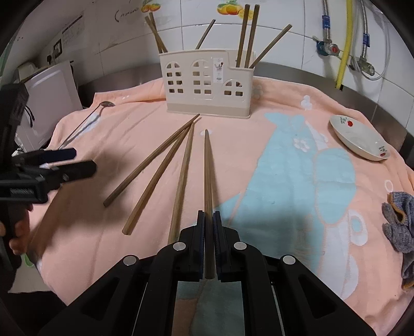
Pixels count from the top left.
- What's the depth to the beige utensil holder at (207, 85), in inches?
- The depth is 10.9 inches.
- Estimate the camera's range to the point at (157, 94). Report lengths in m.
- Depth: 0.389 meters.
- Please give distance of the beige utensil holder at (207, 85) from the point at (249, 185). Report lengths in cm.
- roughly 21.6 centimeters
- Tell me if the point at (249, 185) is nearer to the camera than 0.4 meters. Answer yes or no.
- Yes
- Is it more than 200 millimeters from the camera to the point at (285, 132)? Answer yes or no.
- Yes
